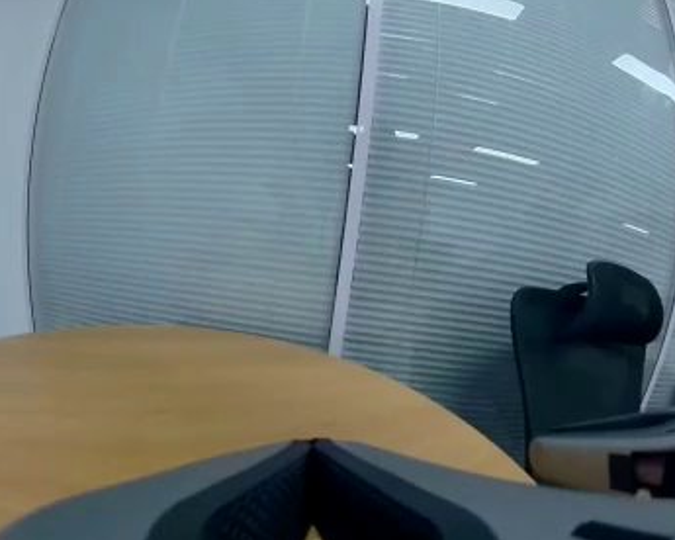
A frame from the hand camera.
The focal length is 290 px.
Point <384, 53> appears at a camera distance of 61.0 centimeters.
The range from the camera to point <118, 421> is 28.1 centimeters.
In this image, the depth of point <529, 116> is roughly 61.9 centimeters.
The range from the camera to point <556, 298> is 55.2 centimeters.
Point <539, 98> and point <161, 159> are 92.9 centimeters apart.
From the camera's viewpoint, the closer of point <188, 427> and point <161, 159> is point <188, 427>.
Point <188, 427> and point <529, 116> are 91.3 centimeters apart.
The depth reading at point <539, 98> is 61.2 centimeters.
